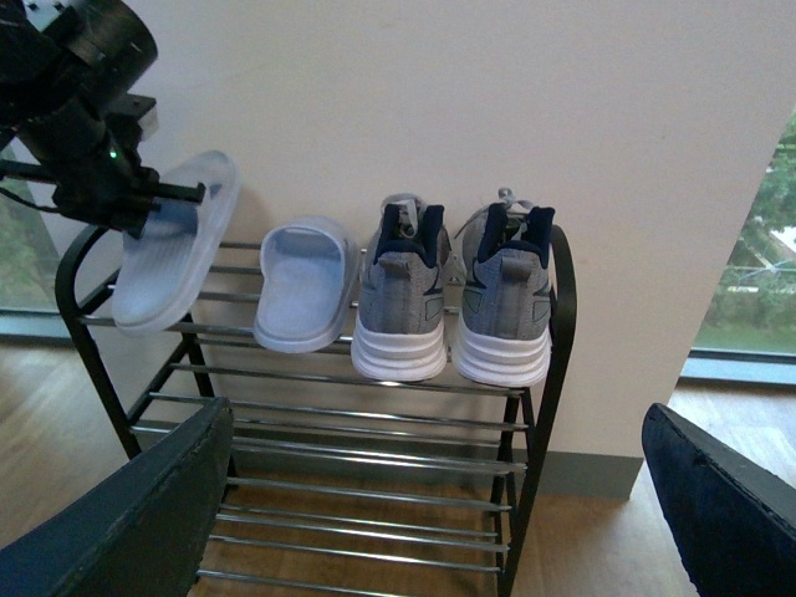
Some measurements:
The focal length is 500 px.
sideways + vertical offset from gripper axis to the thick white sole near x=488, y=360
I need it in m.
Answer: Move the gripper 0.062 m right and 0.166 m down.
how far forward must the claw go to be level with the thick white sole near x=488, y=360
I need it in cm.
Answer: Around 24.3 cm forward.
